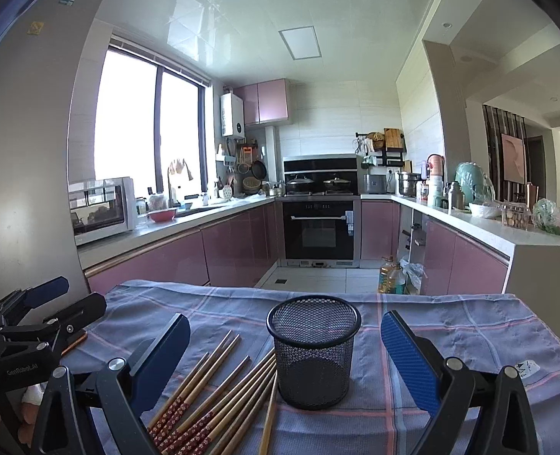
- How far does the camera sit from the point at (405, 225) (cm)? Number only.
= 181.7
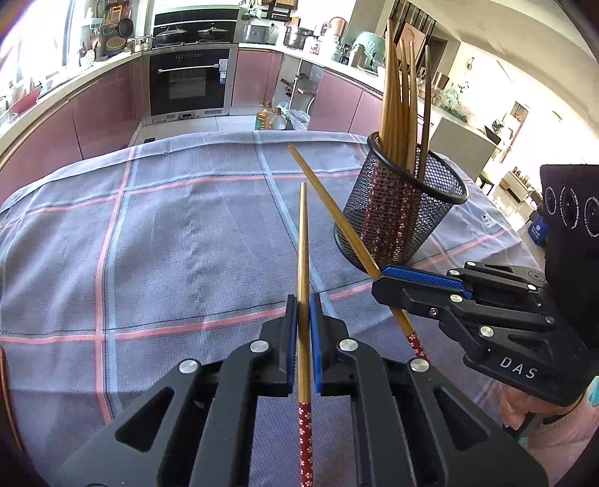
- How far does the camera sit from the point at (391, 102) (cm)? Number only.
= 15.2
